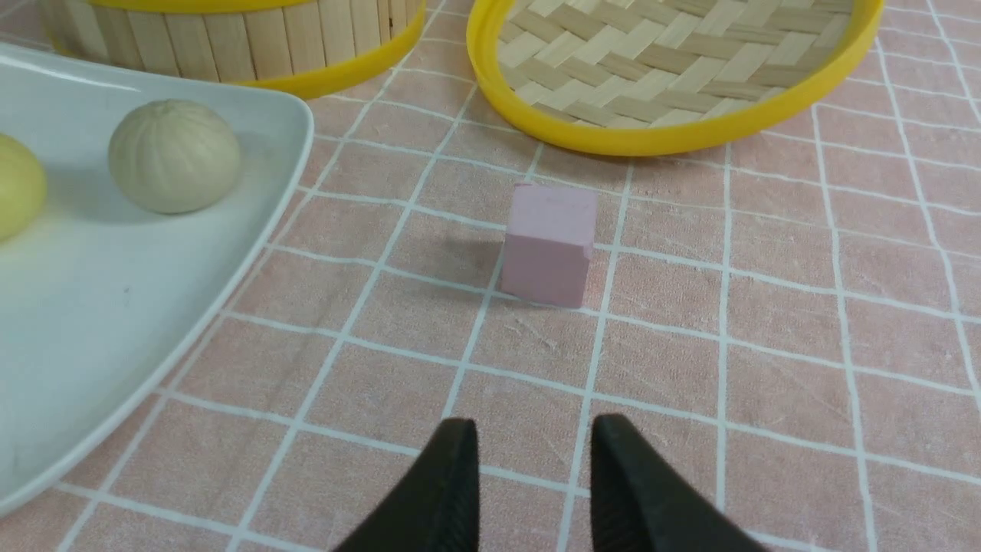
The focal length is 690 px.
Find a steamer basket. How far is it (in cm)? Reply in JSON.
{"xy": [297, 47], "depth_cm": 36.2}
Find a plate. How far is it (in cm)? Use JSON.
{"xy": [120, 274], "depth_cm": 27.8}
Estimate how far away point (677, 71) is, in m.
0.378
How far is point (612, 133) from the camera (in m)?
0.337
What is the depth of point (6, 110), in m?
0.350
